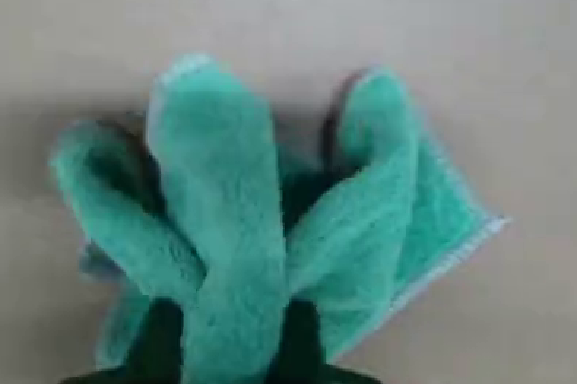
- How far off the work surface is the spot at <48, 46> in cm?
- around 0.0 centimetres
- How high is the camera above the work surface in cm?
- around 17.6 centimetres
